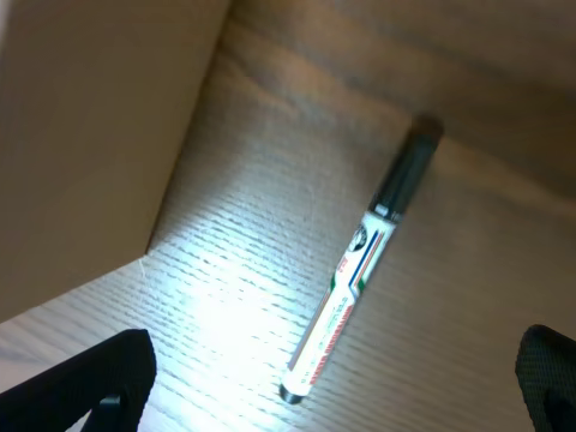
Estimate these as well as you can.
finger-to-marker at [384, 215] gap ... 8 centimeters.
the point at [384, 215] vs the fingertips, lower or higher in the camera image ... Higher.
